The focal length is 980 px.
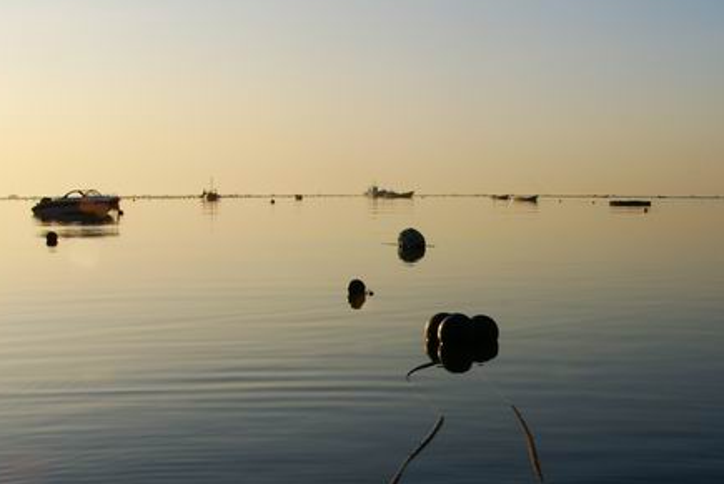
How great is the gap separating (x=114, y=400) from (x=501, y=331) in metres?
15.1

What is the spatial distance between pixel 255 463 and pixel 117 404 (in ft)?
20.3

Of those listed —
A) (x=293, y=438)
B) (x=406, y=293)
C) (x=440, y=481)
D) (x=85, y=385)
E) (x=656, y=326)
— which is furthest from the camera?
(x=406, y=293)

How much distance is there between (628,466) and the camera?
1514 cm

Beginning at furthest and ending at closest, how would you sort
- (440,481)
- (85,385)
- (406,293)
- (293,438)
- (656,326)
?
(406,293)
(656,326)
(85,385)
(293,438)
(440,481)

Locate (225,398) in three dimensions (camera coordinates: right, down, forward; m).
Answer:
(-2.95, 3.43, 21.58)

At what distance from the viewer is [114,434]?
18.2 m

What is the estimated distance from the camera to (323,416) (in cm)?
1971

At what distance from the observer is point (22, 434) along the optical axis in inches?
728

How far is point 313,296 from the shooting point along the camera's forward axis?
146 ft

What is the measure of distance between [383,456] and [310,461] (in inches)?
48.5

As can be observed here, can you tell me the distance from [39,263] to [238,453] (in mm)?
54893

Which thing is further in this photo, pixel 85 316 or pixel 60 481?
pixel 85 316

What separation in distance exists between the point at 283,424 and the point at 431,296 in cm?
2651

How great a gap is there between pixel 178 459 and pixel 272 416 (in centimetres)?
361

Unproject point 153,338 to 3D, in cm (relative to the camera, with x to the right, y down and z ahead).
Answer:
(-647, 307, 3142)

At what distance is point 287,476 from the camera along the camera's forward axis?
1508cm

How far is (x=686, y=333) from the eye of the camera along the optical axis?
30824 millimetres

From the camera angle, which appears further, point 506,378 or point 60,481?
point 506,378

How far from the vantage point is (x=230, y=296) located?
44418mm

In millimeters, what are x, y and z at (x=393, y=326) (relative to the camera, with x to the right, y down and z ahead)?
(1120, 2997, 34379)

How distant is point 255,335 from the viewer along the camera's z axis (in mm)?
31745

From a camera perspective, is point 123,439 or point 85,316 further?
point 85,316
